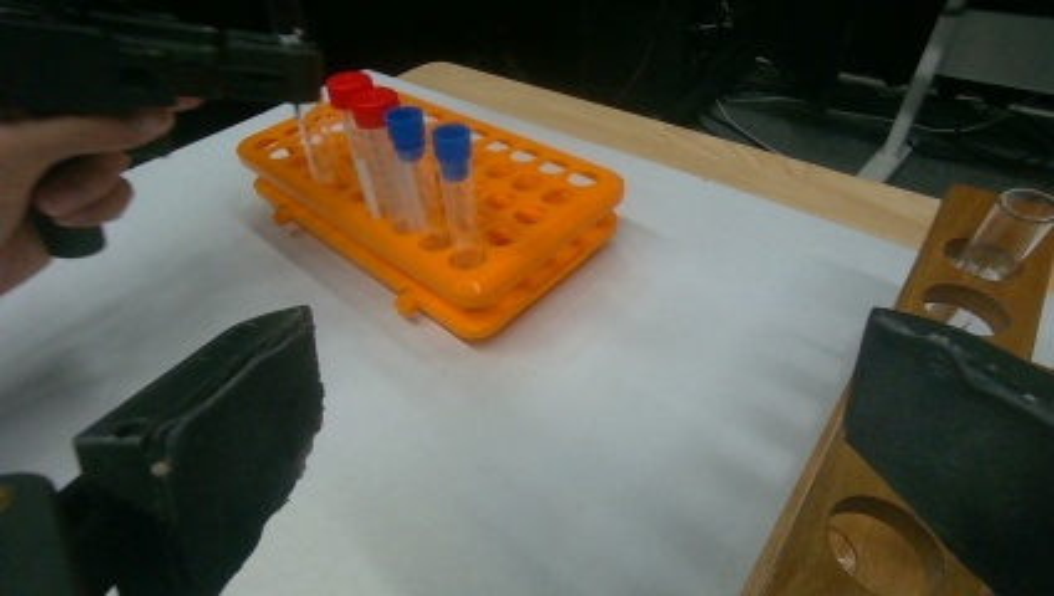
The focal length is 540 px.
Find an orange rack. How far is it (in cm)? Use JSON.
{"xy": [548, 192], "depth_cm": 29.7}
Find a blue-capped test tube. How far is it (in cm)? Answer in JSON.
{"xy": [451, 135], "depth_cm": 21.8}
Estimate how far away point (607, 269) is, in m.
0.32
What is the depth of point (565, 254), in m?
0.30
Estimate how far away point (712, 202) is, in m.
0.36
